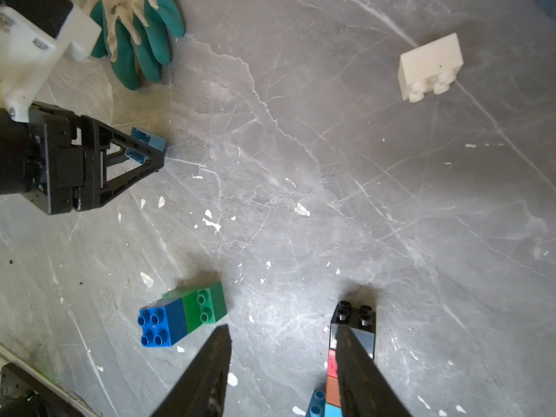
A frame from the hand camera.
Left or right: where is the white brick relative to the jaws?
Right
